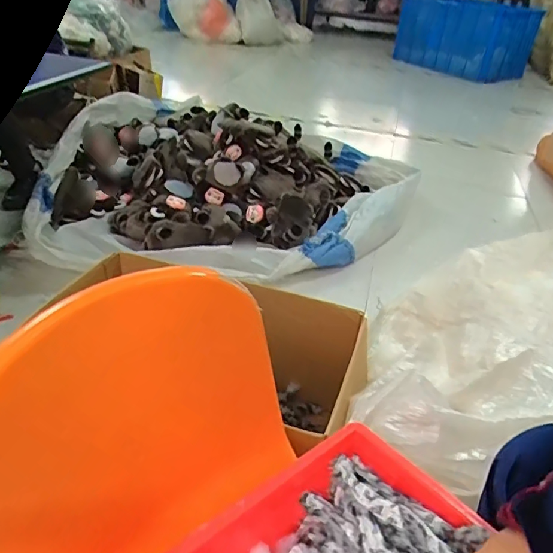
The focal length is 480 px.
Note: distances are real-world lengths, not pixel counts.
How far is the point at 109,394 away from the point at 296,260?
98.8 cm

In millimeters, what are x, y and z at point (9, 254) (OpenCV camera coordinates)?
(-756, -62, 1350)

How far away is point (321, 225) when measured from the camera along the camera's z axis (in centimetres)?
153.9

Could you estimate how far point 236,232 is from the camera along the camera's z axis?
1443 mm

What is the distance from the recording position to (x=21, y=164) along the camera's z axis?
1.577 metres

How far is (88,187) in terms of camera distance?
1.422 metres

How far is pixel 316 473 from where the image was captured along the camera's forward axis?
487 millimetres

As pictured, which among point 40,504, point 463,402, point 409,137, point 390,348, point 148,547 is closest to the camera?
point 40,504

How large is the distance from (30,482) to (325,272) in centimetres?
108.6

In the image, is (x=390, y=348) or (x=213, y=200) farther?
(x=213, y=200)

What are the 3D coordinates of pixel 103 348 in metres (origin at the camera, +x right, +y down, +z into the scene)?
(-0.138, 0.058, 0.380)

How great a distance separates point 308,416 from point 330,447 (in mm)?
513

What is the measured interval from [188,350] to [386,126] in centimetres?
204.6

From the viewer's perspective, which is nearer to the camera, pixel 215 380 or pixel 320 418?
pixel 215 380

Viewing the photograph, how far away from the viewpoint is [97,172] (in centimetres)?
162.1

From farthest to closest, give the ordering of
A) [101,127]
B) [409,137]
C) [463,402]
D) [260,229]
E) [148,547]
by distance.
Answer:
[409,137] > [101,127] > [260,229] > [463,402] > [148,547]

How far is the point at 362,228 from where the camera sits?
149.5 centimetres

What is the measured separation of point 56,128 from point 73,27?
579mm

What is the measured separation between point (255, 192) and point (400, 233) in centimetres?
49.7

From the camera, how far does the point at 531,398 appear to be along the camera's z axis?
0.693m

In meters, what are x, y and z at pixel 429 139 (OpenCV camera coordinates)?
(0.709, -0.634, 2.207)

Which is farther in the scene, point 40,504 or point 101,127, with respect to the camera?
point 101,127

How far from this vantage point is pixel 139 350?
0.399 meters
